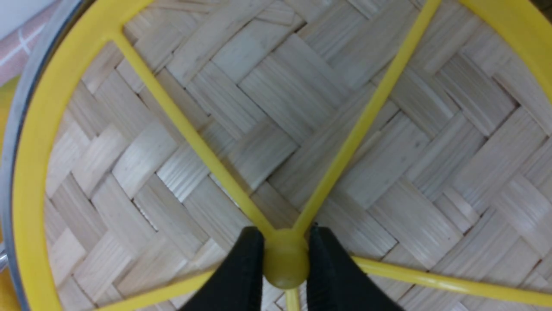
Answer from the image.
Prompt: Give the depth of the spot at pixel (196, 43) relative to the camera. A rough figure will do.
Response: 14 centimeters.

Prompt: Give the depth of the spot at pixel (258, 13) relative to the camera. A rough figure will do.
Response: 13 centimeters.

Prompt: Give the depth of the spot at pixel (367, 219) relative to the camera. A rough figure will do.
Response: 13 centimeters.

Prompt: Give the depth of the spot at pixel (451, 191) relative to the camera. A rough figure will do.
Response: 13 centimeters.

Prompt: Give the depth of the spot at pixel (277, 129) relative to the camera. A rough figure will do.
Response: 13 centimeters.

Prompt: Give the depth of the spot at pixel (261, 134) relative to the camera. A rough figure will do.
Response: 13 centimeters.

